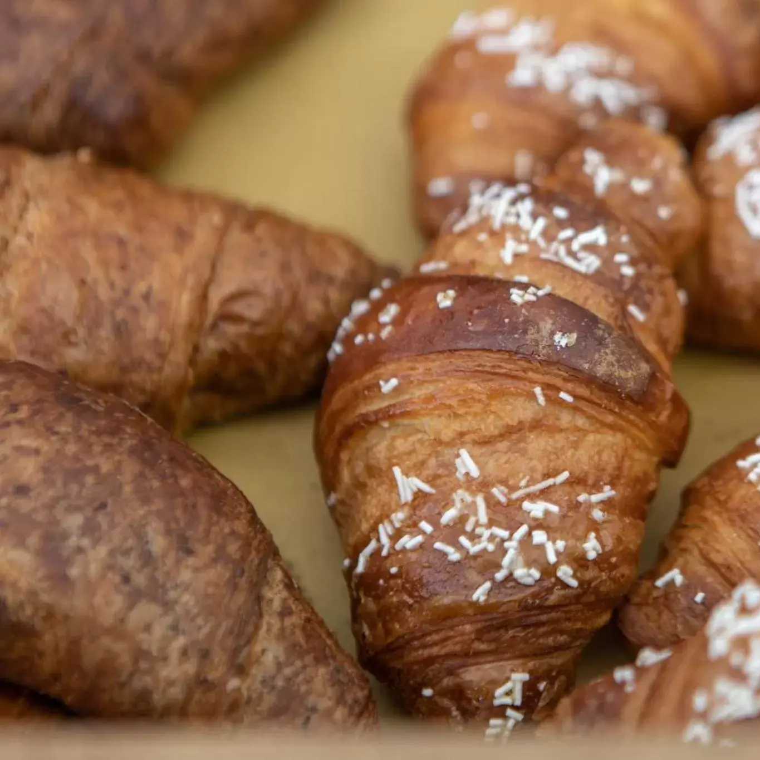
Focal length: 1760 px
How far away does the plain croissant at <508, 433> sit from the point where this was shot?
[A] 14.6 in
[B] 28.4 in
A
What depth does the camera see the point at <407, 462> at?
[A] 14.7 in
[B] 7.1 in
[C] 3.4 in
A
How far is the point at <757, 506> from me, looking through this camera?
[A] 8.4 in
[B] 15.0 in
B
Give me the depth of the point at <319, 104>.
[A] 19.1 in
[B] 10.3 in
A
